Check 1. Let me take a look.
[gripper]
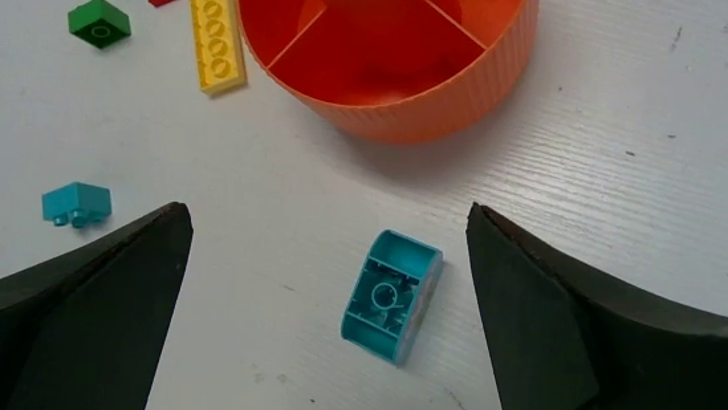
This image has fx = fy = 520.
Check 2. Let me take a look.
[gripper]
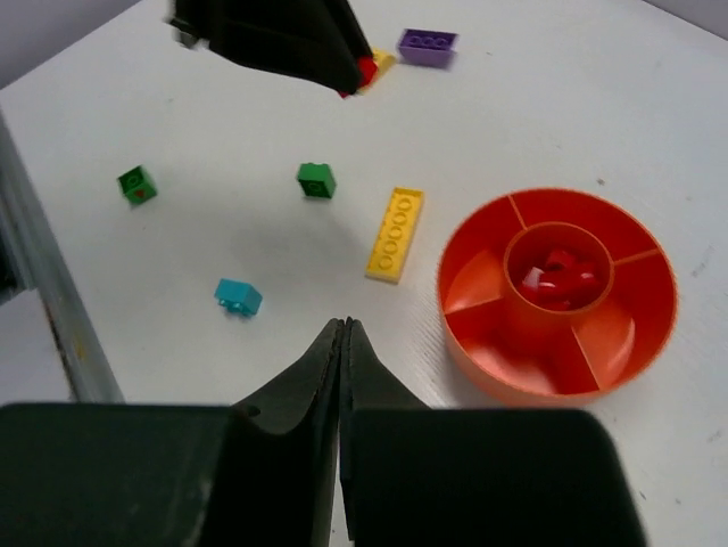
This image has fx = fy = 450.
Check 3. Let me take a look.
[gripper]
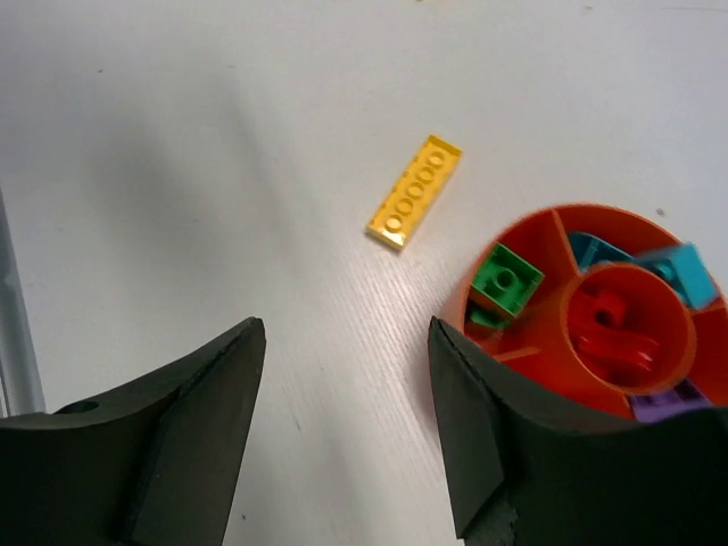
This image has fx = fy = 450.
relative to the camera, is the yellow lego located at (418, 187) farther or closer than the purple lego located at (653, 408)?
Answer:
farther
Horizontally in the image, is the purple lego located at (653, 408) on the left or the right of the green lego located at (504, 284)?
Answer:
right
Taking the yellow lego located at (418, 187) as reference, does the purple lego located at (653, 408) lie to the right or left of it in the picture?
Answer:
right
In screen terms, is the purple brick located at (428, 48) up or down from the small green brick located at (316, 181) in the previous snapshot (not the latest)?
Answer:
up
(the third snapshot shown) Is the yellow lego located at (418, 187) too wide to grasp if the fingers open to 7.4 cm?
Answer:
no
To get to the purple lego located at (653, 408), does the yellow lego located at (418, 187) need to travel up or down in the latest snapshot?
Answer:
down
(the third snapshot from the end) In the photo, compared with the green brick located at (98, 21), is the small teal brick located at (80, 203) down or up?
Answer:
down
